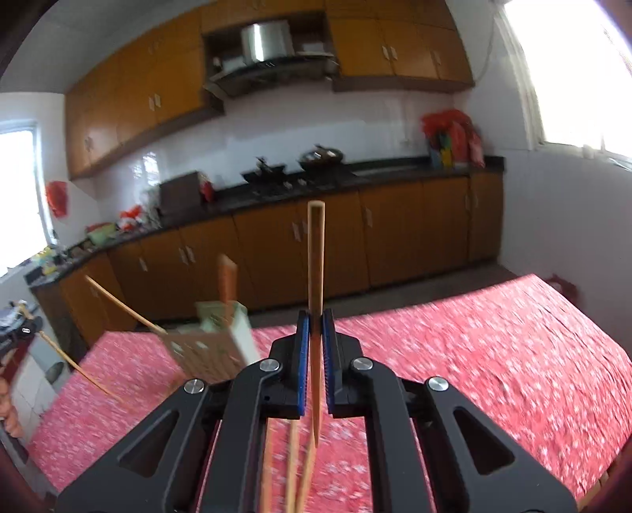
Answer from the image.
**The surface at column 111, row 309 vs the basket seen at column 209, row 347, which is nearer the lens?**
the basket seen at column 209, row 347

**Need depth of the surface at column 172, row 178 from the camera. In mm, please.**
1786 mm

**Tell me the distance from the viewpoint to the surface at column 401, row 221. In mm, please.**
1471 mm

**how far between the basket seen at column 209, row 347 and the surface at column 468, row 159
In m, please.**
1.985 m

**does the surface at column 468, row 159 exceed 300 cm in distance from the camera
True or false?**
false

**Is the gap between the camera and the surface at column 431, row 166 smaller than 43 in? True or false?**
false

